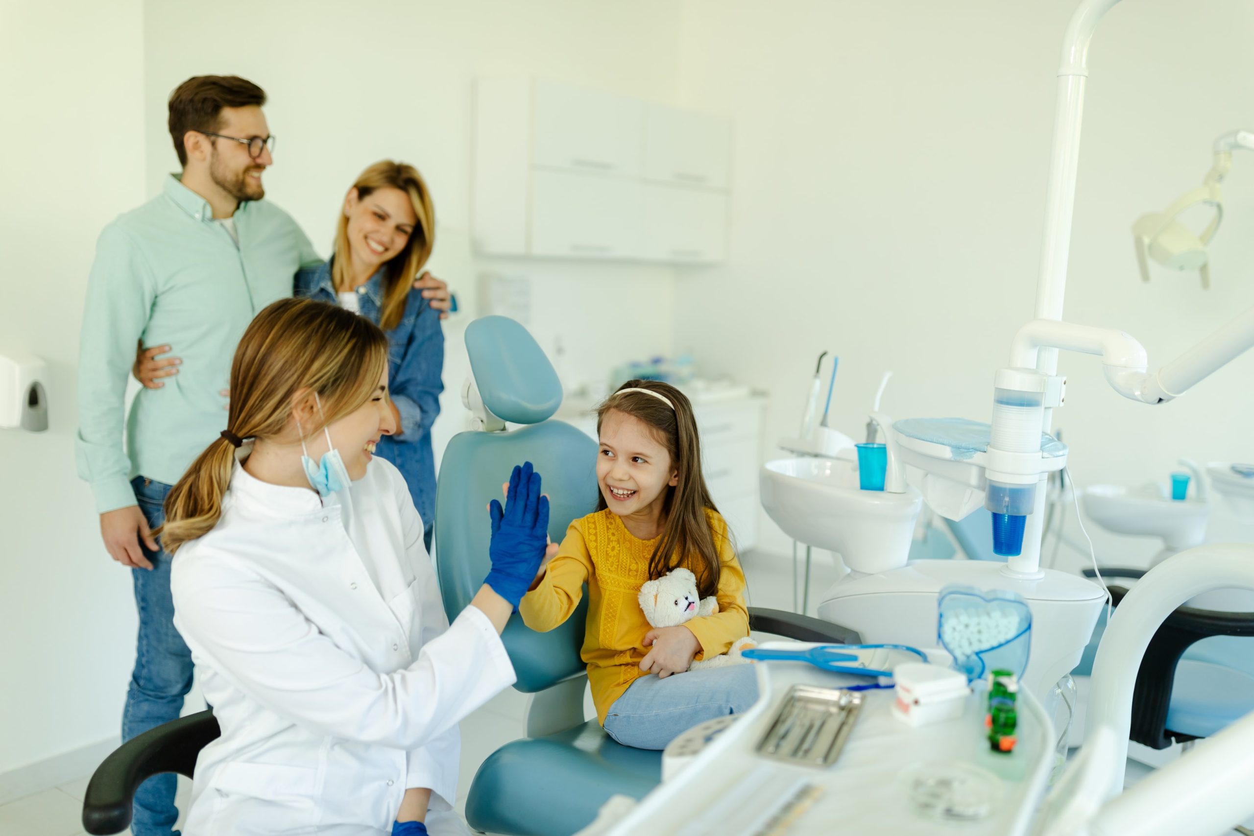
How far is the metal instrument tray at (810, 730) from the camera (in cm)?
104.7
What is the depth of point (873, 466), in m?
1.785
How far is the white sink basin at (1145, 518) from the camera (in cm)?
269.3
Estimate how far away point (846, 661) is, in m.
1.197
